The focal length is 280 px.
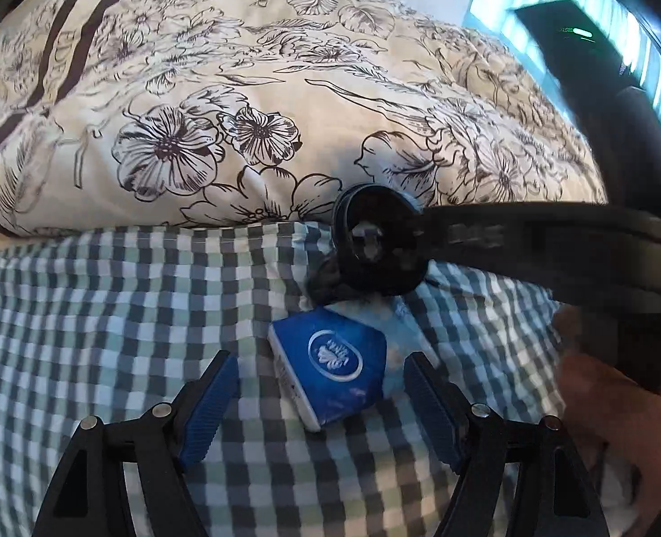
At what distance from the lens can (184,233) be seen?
0.511 ft

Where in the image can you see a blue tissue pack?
(331, 371)

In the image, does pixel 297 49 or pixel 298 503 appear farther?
pixel 297 49

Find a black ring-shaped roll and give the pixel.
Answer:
(367, 227)

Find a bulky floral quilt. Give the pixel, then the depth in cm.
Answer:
(264, 111), 15.5 cm

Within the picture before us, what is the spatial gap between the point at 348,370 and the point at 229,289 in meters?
0.079

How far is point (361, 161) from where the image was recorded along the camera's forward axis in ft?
0.564

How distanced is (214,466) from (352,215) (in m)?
0.131

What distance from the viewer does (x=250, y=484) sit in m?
0.083

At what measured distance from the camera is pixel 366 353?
0.387ft

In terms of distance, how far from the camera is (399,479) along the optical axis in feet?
0.312

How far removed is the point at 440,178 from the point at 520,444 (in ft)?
0.619

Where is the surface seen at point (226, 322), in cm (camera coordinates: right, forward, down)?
(-5.3, 13.3, 2.7)

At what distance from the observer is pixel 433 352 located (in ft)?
0.461

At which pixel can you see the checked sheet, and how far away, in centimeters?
[107, 312], 11.6 centimeters

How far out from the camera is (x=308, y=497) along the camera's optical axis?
84 mm

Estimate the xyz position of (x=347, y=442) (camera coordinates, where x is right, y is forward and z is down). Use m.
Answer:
(0.008, 0.104, 0.076)

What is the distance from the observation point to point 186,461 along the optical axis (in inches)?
2.21

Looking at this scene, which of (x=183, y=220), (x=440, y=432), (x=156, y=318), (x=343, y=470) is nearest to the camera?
(x=440, y=432)

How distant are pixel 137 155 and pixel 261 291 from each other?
11.4cm

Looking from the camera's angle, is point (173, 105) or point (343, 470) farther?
point (173, 105)
